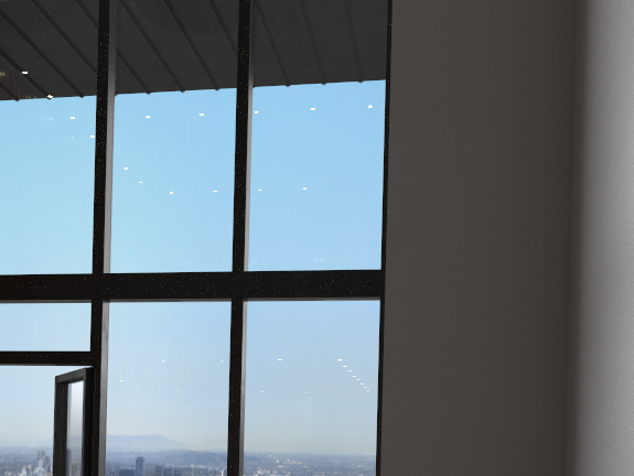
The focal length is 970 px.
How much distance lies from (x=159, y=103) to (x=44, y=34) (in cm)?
88

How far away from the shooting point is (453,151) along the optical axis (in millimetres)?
5501

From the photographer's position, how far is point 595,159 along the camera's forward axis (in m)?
4.61

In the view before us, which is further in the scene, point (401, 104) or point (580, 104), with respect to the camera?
point (401, 104)

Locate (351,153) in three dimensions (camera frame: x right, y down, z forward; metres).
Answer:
(0.19, -0.47, 5.85)

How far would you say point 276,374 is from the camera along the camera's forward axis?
18.4 ft

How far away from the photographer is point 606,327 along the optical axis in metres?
4.05

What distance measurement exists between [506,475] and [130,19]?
3.52 metres

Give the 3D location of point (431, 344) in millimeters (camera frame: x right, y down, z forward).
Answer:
(621, 571, 5285)

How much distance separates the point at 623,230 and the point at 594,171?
85 centimetres

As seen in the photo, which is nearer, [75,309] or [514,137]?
[514,137]

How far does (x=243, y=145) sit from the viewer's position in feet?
19.1

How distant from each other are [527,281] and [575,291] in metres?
0.31

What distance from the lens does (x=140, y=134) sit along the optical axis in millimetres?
6044

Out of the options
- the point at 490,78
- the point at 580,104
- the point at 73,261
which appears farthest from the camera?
the point at 73,261

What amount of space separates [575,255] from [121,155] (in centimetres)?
271

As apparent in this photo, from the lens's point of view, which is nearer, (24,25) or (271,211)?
(271,211)

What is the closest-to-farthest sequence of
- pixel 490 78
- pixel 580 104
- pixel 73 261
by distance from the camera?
pixel 580 104 → pixel 490 78 → pixel 73 261

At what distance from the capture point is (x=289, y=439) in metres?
5.52

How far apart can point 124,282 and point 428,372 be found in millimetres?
1874

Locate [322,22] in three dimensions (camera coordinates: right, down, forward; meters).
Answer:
(0.02, -1.22, 6.05)

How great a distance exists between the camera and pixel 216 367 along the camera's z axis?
223 inches

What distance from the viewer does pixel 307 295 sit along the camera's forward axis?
5.59 m
